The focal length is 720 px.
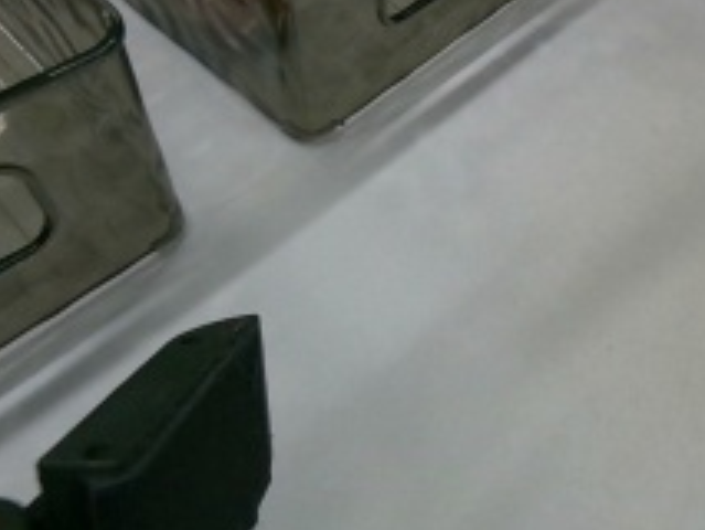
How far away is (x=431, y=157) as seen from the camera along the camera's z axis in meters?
0.249

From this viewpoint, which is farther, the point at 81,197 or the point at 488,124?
the point at 488,124

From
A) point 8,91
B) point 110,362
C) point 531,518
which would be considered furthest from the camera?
point 110,362

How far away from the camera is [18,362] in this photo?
0.215 metres

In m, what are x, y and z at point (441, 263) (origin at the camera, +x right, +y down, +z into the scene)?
(0.029, 0.000, 0.228)

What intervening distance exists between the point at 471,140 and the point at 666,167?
0.071m

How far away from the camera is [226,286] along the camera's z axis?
8.87 inches

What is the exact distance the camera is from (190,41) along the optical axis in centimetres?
26.3

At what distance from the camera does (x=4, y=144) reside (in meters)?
0.168

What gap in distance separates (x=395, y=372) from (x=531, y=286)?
5.2 cm

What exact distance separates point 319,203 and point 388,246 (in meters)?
0.027

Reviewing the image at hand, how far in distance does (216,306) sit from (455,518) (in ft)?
0.306

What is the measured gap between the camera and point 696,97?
262 mm

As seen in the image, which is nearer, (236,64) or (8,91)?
(8,91)

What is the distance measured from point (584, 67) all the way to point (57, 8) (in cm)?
17.7

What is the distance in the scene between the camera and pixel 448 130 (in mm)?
255

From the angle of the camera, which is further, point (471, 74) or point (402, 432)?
point (471, 74)

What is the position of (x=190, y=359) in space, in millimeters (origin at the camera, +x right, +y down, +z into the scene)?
(-18, 11, 87)

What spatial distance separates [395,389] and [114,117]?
0.101 metres

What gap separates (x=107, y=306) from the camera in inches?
8.77

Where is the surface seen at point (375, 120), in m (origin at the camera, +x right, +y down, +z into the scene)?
(0.009, -0.050, 0.257)

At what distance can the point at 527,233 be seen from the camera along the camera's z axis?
233 mm

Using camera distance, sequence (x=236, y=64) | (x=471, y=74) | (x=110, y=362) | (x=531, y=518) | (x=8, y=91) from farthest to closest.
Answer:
(x=471, y=74) > (x=236, y=64) > (x=110, y=362) > (x=531, y=518) > (x=8, y=91)
